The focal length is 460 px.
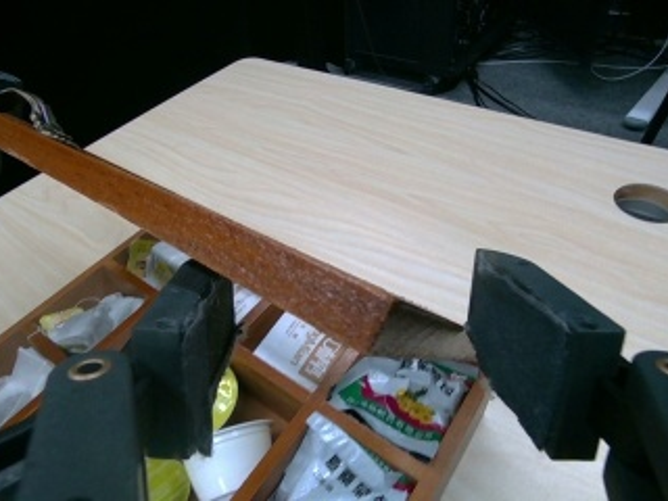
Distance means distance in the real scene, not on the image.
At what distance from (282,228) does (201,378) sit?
1.055ft

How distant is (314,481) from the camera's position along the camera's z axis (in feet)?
0.668

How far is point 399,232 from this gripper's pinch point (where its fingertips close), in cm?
27.0

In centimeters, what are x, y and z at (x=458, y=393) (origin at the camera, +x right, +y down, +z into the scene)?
(6.2, 7.2, 23.0)

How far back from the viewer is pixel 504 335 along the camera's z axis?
0.085 metres

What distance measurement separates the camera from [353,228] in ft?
1.265

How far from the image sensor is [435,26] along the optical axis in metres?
1.679

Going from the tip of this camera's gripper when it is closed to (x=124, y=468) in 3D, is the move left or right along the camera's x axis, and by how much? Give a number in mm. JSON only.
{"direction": "left", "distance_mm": 26}

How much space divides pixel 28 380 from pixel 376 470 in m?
0.215

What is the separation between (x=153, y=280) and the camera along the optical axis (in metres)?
0.330

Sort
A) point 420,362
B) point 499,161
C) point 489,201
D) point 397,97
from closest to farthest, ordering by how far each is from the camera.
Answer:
point 420,362, point 489,201, point 499,161, point 397,97

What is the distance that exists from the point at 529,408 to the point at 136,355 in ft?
0.215

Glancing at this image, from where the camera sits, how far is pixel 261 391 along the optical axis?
257 mm

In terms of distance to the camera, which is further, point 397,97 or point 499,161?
point 397,97

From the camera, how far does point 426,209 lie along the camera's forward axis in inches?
15.54

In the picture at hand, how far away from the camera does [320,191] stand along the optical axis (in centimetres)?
42.5

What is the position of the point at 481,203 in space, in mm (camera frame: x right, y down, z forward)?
(126, -40, 395)

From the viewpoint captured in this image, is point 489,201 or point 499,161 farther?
point 499,161

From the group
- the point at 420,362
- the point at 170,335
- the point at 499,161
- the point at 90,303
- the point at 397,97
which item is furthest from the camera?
the point at 397,97

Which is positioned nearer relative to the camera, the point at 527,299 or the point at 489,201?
the point at 527,299

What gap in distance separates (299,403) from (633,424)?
184 mm

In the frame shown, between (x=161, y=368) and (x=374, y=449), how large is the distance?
163mm

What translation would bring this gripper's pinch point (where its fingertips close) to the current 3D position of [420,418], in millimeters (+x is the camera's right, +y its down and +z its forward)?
(38, 74, 108)

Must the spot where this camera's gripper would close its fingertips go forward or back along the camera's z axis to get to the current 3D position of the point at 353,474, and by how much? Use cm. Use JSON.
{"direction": "forward", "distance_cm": 9.0}

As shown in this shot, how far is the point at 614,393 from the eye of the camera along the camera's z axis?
0.221ft

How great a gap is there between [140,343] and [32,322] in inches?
10.64

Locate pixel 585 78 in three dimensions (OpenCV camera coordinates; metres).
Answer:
(0.965, -0.663, 1.780)
